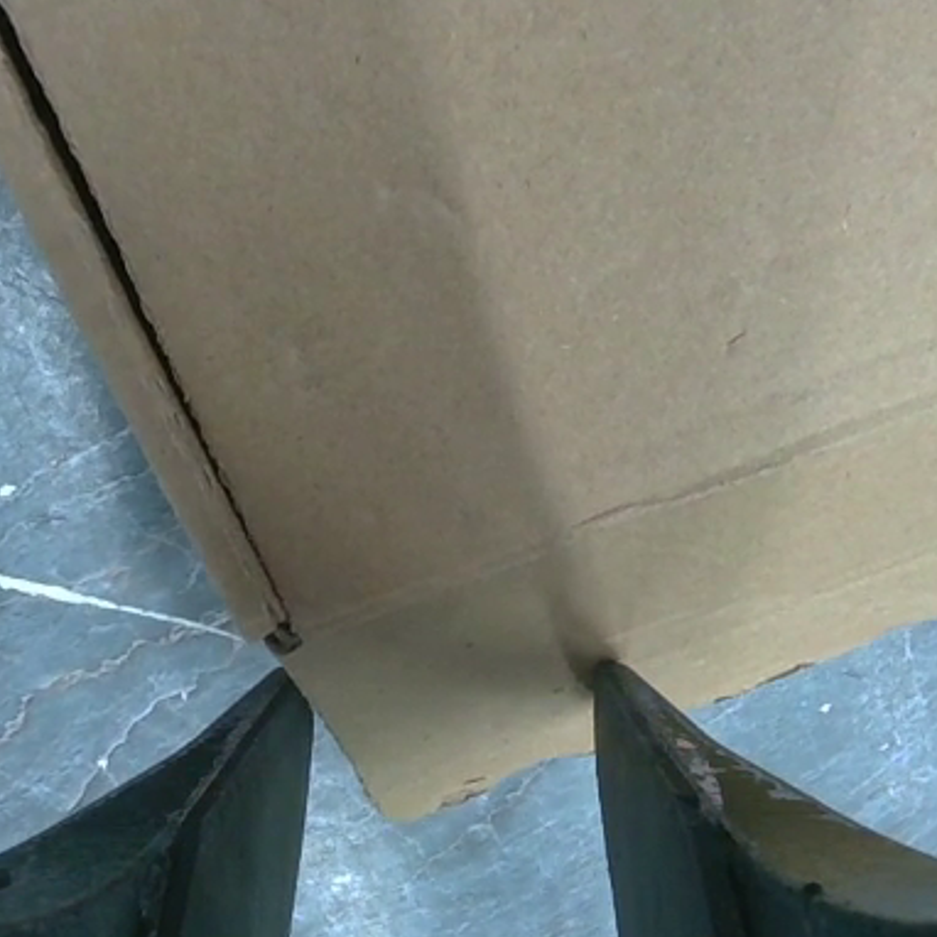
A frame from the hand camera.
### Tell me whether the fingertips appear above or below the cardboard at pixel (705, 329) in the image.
Below

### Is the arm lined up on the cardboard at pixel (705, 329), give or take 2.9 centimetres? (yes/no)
No

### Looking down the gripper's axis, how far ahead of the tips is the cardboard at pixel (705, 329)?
12 millimetres

